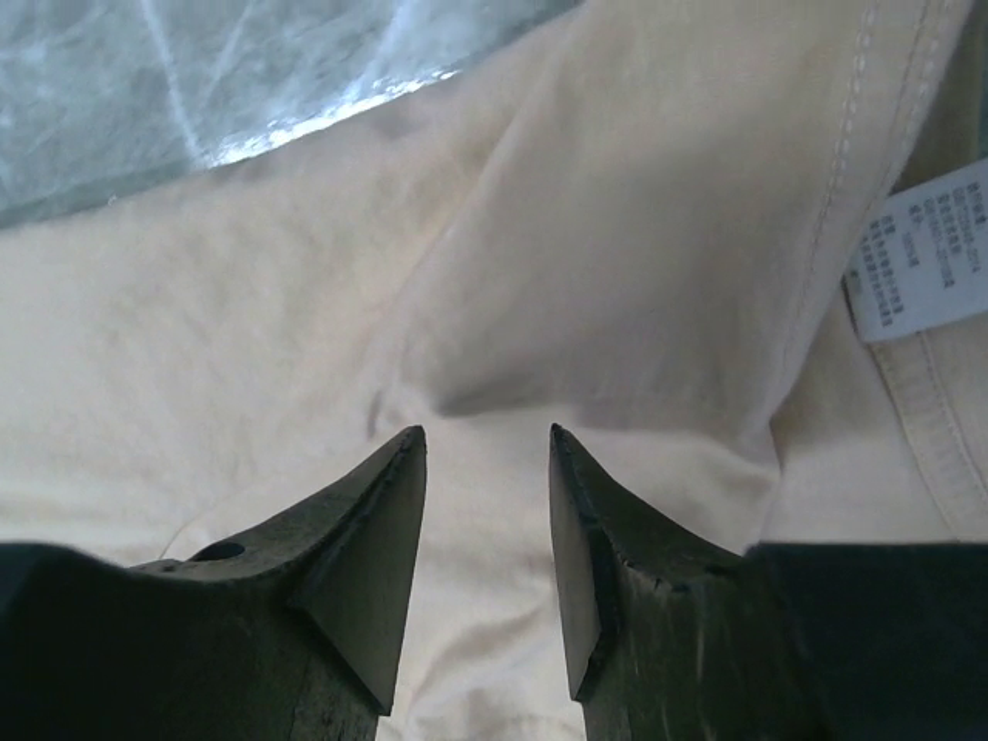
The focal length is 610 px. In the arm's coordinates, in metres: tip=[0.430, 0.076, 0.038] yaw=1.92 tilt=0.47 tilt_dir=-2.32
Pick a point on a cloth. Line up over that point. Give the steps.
Cloth: pixel (595, 235)
Spot straight below the gripper: (499, 412)
Gap right in the image ~ 0.023 m
Gap up in the image ~ 0.049 m
Image right, in the arm's axes = (cos(yaw), sin(yaw)) = (cos(1.92), sin(1.92)) = (-0.342, 0.940)
Image up, in the arm's axes = (-sin(yaw), cos(yaw)) = (-0.940, -0.342)
Move = gap right * image right + gap up * image up = 0.023 * (-0.342, 0.940) + 0.049 * (-0.940, -0.342) = (-0.054, 0.005) m
Target = tip + move = (0.430, 0.076) + (-0.054, 0.005) = (0.376, 0.081) m
Distance to move = sqrt((-0.054)**2 + 0.005**2) = 0.054 m
Lined up before the move (within 0.02 m)? 0.054 >= 0.02, so no
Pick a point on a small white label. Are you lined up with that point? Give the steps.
Small white label: pixel (917, 274)
Spot straight below the gripper: (499, 412)
Gap right in the image ~ 0.094 m
Gap up in the image ~ 0.041 m
Image right, in the arm's axes = (cos(yaw), sin(yaw)) = (cos(1.92), sin(1.92)) = (-0.342, 0.940)
Image up, in the arm's axes = (-sin(yaw), cos(yaw)) = (-0.940, -0.342)
Move = gap right * image right + gap up * image up = 0.094 * (-0.342, 0.940) + 0.041 * (-0.940, -0.342) = (-0.071, 0.074) m
Target = tip + move = (0.430, 0.076) + (-0.071, 0.074) = (0.359, 0.150) m
Distance to move = sqrt((-0.071)**2 + 0.074**2) = 0.103 m
Lined up (within 0.02 m)? 0.103 >= 0.02, so no
